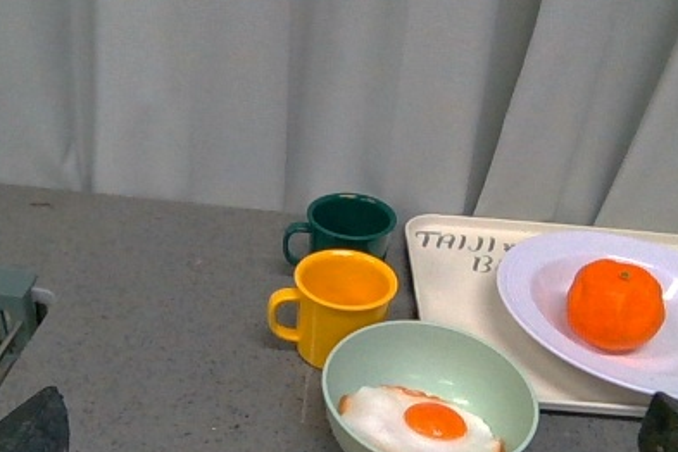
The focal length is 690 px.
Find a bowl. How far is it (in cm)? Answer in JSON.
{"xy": [435, 359], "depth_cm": 48.0}
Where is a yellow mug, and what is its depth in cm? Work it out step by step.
Pixel: (344, 290)
Edges: (295, 343), (372, 256)
Apparent size = sqrt((372 - 295)**2 + (343 - 256)**2) = 116 px
Actual size ~ 8.8 cm
Distance = focal length * actual size / apparent size = 690 * 8.8 / 116 = 52.3 cm
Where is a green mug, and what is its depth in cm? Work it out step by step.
Pixel: (344, 221)
Edges: (285, 231), (395, 222)
Apparent size = sqrt((395 - 285)**2 + (231 - 222)**2) = 110 px
Actual size ~ 9.4 cm
Distance = focal length * actual size / apparent size = 690 * 9.4 / 110 = 59.0 cm
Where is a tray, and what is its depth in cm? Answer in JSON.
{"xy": [454, 252], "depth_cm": 67.1}
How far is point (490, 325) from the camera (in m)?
0.581
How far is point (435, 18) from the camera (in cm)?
59.8
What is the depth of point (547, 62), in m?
0.606
